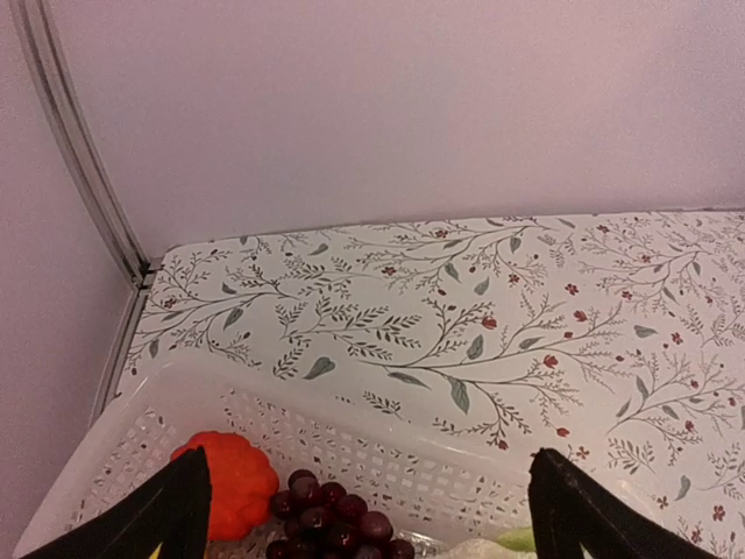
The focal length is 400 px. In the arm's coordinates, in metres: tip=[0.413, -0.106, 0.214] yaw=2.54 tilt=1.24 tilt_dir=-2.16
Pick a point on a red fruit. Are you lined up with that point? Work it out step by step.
Red fruit: pixel (350, 507)
Going straight down, the gripper lands at: (378, 543)
Gap right in the picture ≈ -0.018 m
Gap up in the picture ≈ 0.026 m
Picture right, in the arm's axes = (cos(yaw), sin(yaw)) = (cos(2.54), sin(2.54)) = (-0.824, 0.566)
Picture up, in the arm's axes = (-sin(yaw), cos(yaw)) = (-0.566, -0.824)
Move = gap right × picture right + gap up × picture up = -0.018 × (-0.824, 0.566) + 0.026 × (-0.566, -0.824) = (0.000, -0.032) m
Target = tip + move = (0.413, -0.106) + (0.000, -0.032) = (0.413, -0.138) m
Length of the move = √(0.000² + (-0.032)²) = 0.032 m
Lined up (within 0.02 m)? 0.032 ≥ 0.02, so no
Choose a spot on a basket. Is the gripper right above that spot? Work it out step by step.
Basket: pixel (438, 488)
Going straight down, the gripper lands at: (378, 543)
Gap right in the picture ≈ 0.036 m
Gap up in the picture ≈ 0.032 m
Picture right, in the arm's axes = (cos(yaw), sin(yaw)) = (cos(2.54), sin(2.54)) = (-0.824, 0.566)
Picture up, in the arm's axes = (-sin(yaw), cos(yaw)) = (-0.566, -0.824)
Move = gap right × picture right + gap up × picture up = 0.036 × (-0.824, 0.566) + 0.032 × (-0.566, -0.824) = (-0.048, -0.006) m
Target = tip + move = (0.413, -0.106) + (-0.048, -0.006) = (0.365, -0.112) m
Length of the move = √((-0.048)² + (-0.006)²) = 0.048 m
Lined up (within 0.02 m)? 0.048 ≥ 0.02, so no
